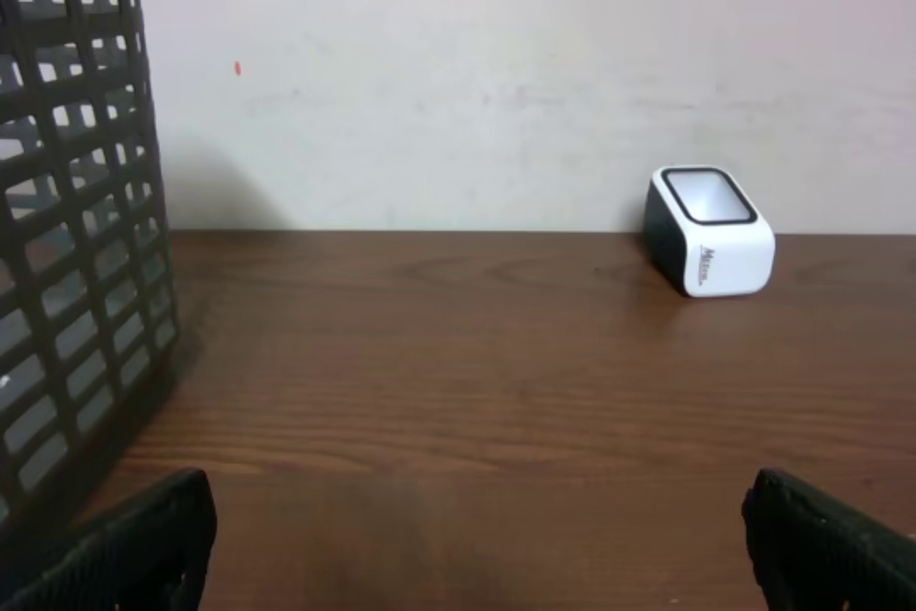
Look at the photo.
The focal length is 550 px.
I want to know the distance between the gripper fingertips and the basket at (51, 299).
Answer:
approximately 246 mm
